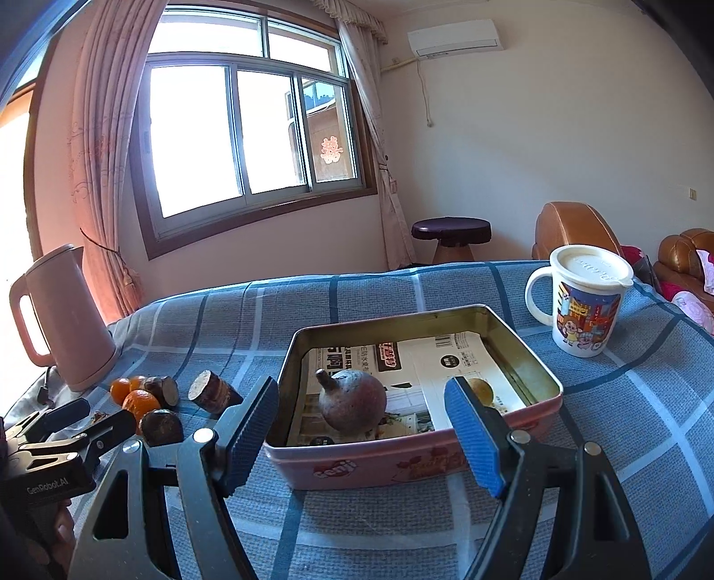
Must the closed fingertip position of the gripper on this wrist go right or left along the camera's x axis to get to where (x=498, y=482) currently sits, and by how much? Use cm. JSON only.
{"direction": "right", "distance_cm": 3.8}

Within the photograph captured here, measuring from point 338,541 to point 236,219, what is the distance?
4.667 ft

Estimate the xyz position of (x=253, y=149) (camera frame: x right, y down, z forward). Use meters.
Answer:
(-0.630, -0.934, 1.336)

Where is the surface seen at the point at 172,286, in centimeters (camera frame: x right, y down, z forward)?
(-85.0, -9.6, 102.7)

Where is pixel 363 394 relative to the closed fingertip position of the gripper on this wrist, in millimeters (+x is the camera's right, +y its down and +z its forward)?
(2, 24, 54)

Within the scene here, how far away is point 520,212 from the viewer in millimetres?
1915

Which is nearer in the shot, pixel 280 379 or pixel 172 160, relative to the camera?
pixel 280 379

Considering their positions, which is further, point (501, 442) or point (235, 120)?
point (235, 120)

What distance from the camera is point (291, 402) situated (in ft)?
0.731

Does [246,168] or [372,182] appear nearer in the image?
[246,168]

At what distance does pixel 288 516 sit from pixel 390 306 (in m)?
0.248

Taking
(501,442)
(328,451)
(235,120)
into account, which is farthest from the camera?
(235,120)

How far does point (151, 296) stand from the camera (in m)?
0.946

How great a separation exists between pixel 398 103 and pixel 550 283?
8.216 feet

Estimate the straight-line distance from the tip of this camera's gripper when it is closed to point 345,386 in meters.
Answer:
0.061

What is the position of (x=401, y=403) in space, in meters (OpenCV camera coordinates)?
(0.035, 0.082, 0.223)

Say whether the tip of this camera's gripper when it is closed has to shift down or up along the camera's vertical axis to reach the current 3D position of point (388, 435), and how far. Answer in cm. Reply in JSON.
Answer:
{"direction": "down", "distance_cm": 6.2}

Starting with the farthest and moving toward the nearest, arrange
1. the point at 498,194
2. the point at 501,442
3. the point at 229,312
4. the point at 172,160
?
the point at 498,194, the point at 172,160, the point at 229,312, the point at 501,442

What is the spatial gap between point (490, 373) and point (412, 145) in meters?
2.469

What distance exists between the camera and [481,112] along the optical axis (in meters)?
1.682

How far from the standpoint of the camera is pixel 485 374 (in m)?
0.236

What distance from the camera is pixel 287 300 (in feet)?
1.155

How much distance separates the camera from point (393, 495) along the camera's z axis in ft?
0.481

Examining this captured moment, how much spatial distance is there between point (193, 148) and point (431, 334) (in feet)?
4.792

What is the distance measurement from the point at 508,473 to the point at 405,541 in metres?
0.106

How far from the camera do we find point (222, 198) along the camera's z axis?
1.253 m

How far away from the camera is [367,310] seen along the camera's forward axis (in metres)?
0.328
